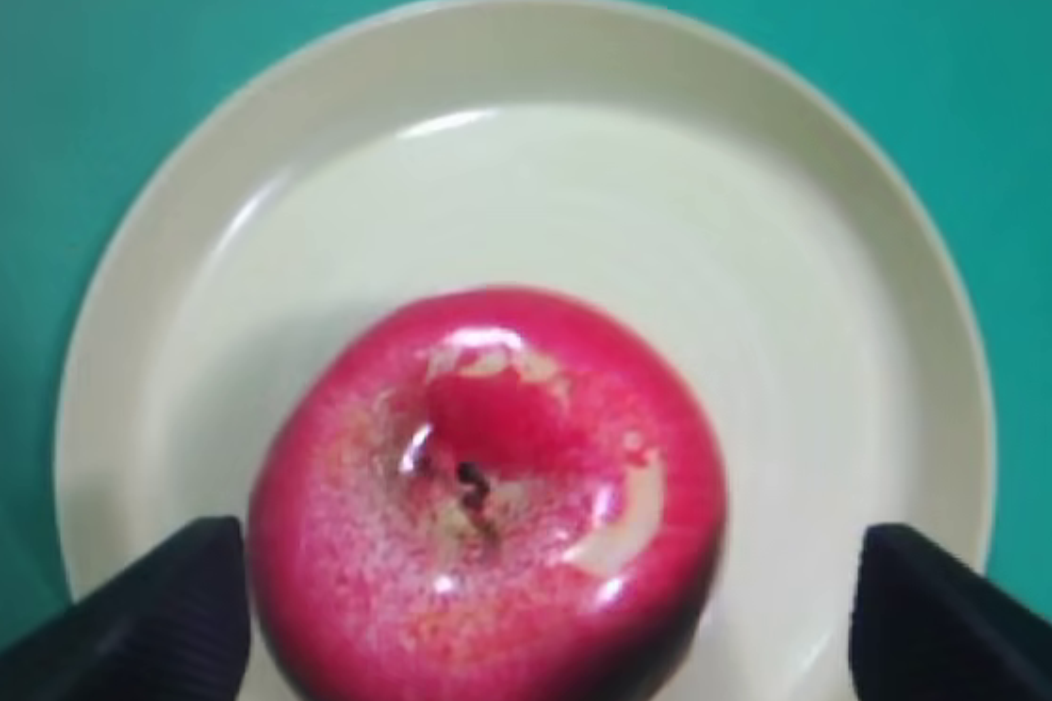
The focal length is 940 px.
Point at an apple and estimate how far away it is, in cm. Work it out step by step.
Position in the image: (491, 502)
Opposite edges: (274, 443), (700, 613)
Apparent size = sqrt((700 - 274)**2 + (613 - 443)**2) = 459 px
True size ~ 6.6 cm
Distance from the camera = focal length * true size / apparent size = 940 * 6.6 / 459 = 13.5 cm
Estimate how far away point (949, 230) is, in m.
0.22
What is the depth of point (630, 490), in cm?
13.2
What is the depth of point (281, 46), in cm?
22.8
